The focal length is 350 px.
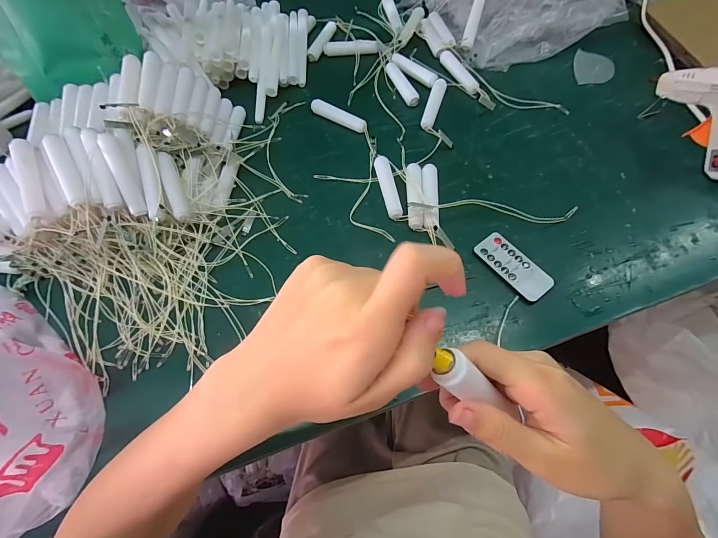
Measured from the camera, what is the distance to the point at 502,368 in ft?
0.60

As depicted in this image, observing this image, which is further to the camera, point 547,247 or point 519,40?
point 519,40

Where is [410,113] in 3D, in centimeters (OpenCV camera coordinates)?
(7.5, -22.9, 50.6)

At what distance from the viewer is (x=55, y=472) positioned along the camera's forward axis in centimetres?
29.5

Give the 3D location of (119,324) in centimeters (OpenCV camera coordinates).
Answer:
(-26.3, 6.1, 37.8)

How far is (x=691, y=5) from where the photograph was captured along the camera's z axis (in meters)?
0.56

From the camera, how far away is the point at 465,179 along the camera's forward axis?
0.44 m

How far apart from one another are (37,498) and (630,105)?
796 mm

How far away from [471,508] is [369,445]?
17.8 cm

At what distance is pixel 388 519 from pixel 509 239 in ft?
1.26

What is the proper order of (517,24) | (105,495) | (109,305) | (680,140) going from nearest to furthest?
1. (105,495)
2. (109,305)
3. (680,140)
4. (517,24)

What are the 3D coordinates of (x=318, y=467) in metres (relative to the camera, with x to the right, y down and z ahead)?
(-0.065, 0.319, 0.560)

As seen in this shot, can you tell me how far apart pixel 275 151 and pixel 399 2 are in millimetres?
394

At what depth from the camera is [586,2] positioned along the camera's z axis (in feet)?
1.67

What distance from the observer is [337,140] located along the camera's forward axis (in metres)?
0.49

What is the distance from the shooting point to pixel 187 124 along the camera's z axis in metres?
0.44

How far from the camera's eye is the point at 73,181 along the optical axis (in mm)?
362

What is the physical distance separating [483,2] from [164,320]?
66.4 centimetres

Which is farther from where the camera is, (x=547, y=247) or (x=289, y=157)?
(x=289, y=157)

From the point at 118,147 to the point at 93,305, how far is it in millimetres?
177

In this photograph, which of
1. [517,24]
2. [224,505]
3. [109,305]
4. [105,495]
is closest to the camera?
[105,495]

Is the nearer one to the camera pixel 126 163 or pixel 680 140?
pixel 126 163

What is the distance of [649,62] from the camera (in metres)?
0.53
